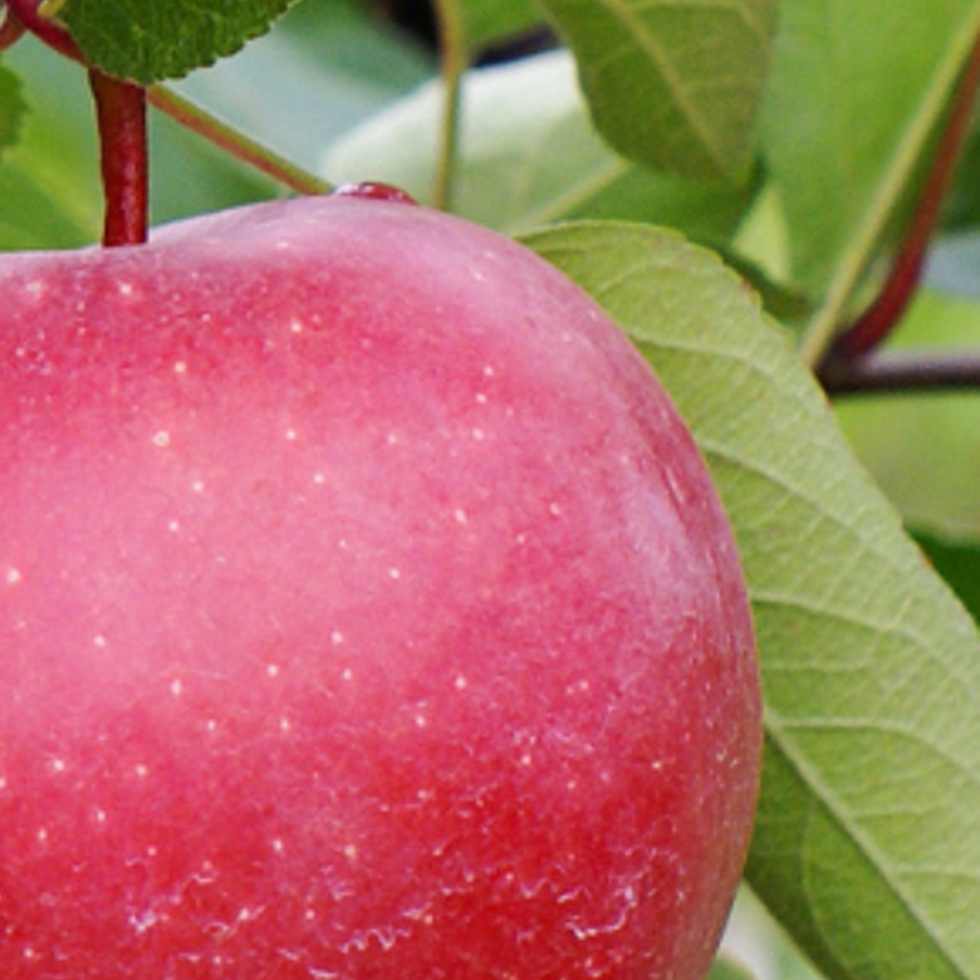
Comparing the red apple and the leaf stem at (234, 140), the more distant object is the leaf stem.
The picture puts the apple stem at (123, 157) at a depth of 25.4 cm.
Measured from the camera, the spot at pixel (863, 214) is 36.5 cm away.
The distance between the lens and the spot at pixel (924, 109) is 36.6 cm.
